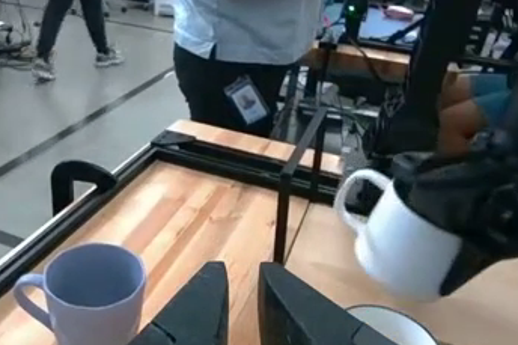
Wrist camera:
Suppose a hand passes sideways just in front of the lens, blocking the white mug @ column 405, row 250 earlier than the blue-grey mug @ column 91, row 280. From which side, right or left, did it enter?
Right.
Suppose the white mug @ column 405, row 250 and a cup placed at the exact middle of the image trade positions. Which way does the cup travel, left or right?
Right.
